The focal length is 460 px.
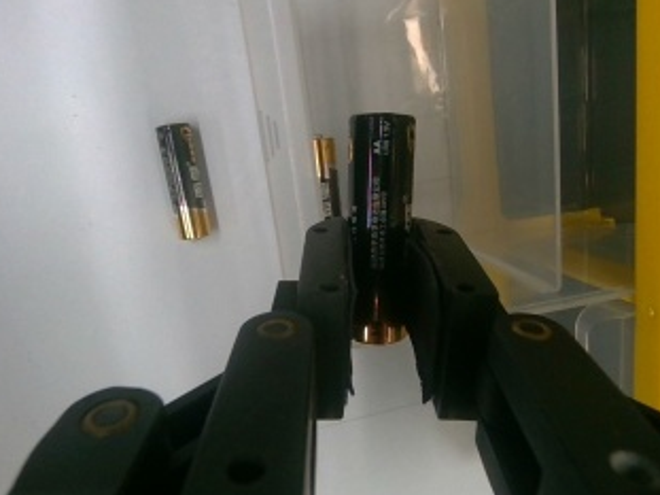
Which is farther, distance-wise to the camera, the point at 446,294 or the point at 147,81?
the point at 147,81

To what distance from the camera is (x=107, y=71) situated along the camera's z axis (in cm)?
19.3

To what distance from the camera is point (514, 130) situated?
7.35 inches

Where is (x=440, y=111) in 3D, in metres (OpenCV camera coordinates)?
(0.053, -0.065, 0.221)

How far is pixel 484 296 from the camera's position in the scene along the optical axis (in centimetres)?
7.7

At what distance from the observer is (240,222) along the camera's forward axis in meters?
0.22

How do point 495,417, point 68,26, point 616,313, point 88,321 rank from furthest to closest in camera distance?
point 88,321 > point 68,26 > point 616,313 > point 495,417

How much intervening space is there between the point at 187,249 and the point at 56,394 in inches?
3.64

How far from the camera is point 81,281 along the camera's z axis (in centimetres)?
20.9

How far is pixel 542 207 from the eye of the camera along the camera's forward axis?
181mm

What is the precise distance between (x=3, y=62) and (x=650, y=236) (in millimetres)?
237

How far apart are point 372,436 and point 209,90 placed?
195 millimetres

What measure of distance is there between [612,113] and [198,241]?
0.634ft

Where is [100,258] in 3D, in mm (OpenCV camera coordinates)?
(-102, 5, 208)

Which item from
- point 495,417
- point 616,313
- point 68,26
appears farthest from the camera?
point 68,26

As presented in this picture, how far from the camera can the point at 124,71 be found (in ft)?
0.64

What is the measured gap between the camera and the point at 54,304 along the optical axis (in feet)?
0.69

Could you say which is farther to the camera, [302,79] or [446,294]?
[302,79]

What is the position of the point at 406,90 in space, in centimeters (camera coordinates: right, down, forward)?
(3.6, -7.4, 21.6)

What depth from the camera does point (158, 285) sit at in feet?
0.71

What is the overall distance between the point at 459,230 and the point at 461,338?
0.525 ft

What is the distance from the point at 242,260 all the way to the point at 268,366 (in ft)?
0.53

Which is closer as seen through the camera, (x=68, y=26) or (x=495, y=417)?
(x=495, y=417)
